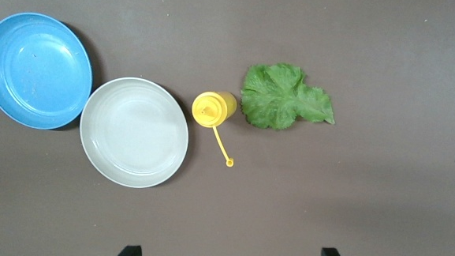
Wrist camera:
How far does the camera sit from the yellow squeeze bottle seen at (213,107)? About 39 centimetres.
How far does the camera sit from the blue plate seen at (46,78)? About 55 centimetres.
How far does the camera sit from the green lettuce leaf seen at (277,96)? About 52 centimetres.
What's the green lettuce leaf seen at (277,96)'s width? About 14 centimetres.
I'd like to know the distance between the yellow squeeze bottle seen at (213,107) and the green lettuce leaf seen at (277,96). About 16 centimetres.
